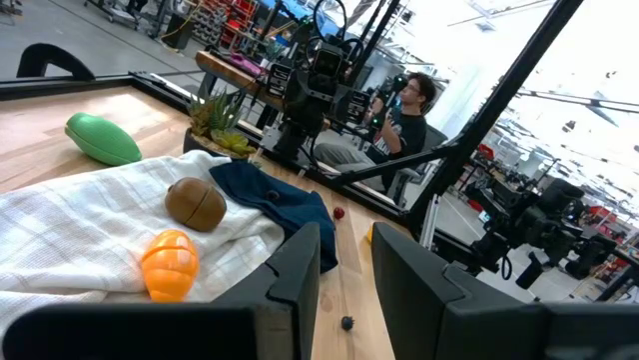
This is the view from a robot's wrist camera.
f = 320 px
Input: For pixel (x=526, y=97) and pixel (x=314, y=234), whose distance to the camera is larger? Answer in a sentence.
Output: That would be pixel (x=526, y=97).
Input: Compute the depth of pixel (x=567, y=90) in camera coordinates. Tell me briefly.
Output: Looks like 388.8 centimetres.
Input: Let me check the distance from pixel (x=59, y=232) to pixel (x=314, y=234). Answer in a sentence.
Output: It comes to 25.5 centimetres.
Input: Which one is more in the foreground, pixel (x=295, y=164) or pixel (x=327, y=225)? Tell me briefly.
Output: Closer: pixel (x=327, y=225)
